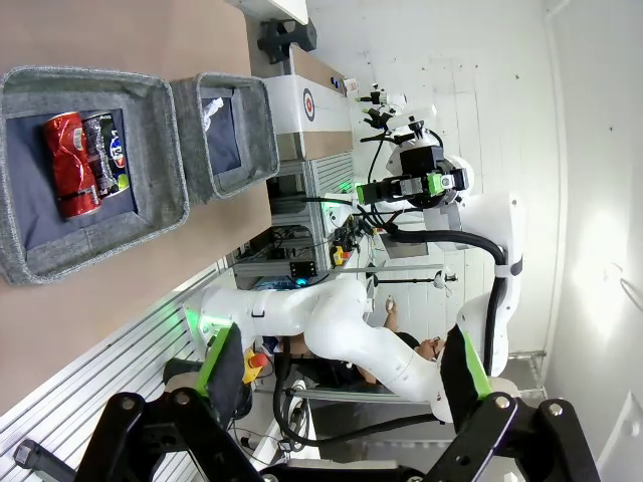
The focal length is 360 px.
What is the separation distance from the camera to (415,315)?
3.543m

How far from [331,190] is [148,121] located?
160.3cm

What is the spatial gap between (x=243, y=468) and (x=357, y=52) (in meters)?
3.472

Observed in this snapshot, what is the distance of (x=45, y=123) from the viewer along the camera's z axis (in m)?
0.336

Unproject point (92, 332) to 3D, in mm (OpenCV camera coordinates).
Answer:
(-315, 119, 416)

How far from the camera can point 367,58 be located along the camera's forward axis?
3012 mm

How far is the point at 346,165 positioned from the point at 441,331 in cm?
209.3

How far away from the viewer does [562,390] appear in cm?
281.2

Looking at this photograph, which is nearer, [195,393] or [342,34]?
[195,393]

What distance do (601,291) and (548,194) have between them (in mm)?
1116

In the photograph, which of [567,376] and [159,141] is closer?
[159,141]

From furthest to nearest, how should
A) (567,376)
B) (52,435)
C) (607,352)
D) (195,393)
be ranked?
(567,376) > (607,352) > (52,435) > (195,393)

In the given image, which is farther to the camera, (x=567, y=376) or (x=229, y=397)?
(x=567, y=376)

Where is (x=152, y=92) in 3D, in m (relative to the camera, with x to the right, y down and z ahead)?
(-0.256, -0.226, 0.467)

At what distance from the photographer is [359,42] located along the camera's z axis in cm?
298.0

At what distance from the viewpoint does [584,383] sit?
7.673 ft

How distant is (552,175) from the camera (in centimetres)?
285.2

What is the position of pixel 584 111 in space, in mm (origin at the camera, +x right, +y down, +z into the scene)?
(2019, -1039, 2198)

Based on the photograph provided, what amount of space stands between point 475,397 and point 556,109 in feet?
11.436

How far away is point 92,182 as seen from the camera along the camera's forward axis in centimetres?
37.1

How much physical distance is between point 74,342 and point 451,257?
322.2 centimetres

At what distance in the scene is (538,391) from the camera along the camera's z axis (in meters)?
3.138

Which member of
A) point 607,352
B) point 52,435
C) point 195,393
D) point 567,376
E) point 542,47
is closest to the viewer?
point 195,393
